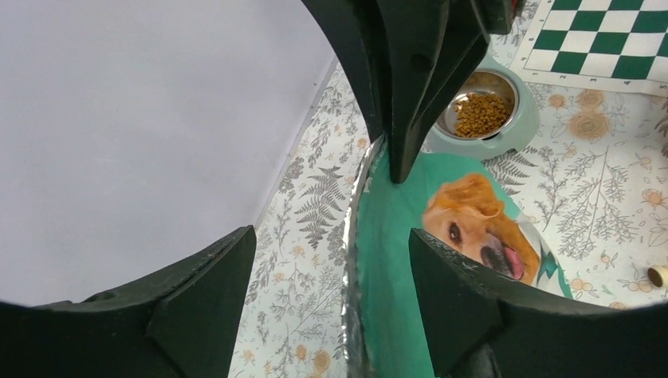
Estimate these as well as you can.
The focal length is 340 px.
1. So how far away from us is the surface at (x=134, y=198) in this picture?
49.2 cm.
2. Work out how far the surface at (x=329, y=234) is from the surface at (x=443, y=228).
38.8 cm.
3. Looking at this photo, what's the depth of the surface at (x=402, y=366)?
13.6 cm.
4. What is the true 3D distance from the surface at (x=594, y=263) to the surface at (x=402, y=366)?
38.4 cm.
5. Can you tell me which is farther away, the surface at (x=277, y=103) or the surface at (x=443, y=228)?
The surface at (x=277, y=103).
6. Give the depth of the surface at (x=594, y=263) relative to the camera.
39.8 cm.
